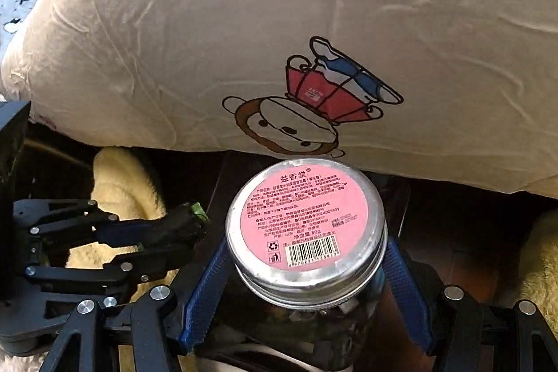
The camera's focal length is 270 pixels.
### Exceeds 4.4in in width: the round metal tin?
no

